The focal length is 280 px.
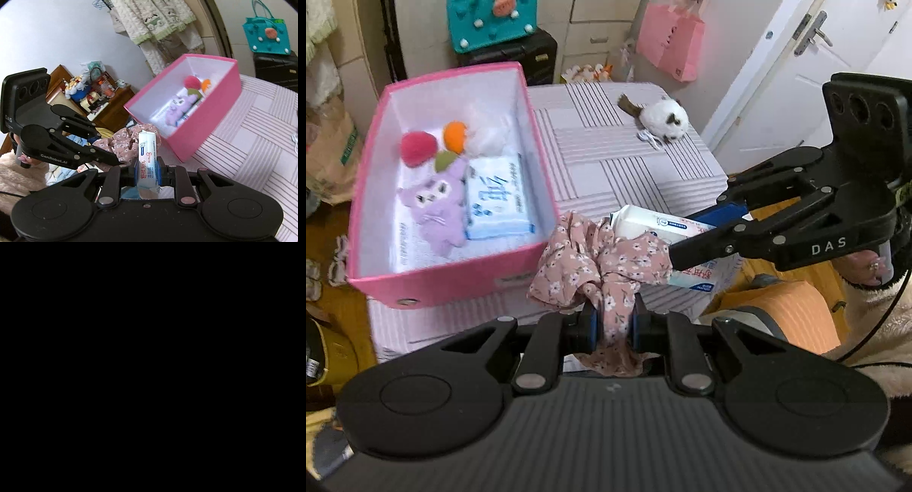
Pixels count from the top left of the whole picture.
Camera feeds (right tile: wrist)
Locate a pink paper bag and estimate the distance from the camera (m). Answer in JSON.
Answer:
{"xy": [668, 41], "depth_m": 0.906}

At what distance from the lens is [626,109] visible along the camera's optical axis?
496 millimetres

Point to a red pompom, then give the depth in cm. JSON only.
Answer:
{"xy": [417, 148], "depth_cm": 31.8}

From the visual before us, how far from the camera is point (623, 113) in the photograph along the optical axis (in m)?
0.494

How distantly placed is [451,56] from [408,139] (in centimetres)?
79.3

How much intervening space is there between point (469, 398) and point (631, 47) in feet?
4.727

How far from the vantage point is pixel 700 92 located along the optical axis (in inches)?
38.26

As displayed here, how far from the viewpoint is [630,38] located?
3.713 feet

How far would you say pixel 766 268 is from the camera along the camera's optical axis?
1218 millimetres

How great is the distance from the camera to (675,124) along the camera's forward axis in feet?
1.423

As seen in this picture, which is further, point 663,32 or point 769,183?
point 663,32

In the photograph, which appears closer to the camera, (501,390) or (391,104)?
(501,390)

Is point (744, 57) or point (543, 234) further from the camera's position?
point (744, 57)

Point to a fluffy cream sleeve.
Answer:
(875, 303)

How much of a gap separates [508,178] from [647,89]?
389 millimetres

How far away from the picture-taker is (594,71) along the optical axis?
4.087 feet

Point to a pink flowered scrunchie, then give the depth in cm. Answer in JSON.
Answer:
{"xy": [597, 260], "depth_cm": 14.8}

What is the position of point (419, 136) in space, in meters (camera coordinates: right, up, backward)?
(-0.276, 0.141, -0.322)

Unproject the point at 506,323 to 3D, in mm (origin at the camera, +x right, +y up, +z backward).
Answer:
(-37, -31, -91)

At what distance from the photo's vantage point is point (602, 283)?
0.138 m

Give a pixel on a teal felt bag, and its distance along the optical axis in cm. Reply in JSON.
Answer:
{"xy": [491, 22], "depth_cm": 64.9}

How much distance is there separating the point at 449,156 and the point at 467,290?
17.8cm

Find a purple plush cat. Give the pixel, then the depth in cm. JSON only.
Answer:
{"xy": [436, 204], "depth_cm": 28.3}
